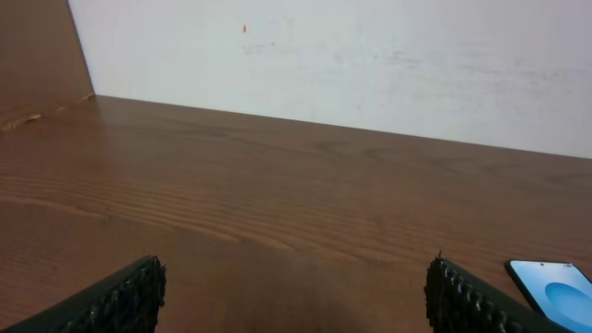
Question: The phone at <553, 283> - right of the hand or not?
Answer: Yep.

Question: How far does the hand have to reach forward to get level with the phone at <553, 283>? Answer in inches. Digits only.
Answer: 5.8

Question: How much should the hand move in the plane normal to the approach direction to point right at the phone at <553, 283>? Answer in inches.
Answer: 10.1 right / 6.5 down

